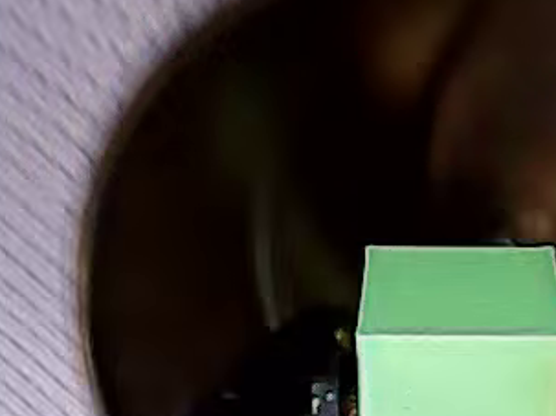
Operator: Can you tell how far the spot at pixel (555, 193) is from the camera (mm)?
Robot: 205 mm
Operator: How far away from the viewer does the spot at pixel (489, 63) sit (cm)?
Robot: 20.2 cm
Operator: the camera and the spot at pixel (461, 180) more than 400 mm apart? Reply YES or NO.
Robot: NO
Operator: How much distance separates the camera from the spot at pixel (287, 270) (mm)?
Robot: 211 mm
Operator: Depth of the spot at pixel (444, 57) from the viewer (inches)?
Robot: 8.0 in
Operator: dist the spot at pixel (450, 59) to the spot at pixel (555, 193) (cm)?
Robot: 3.5 cm
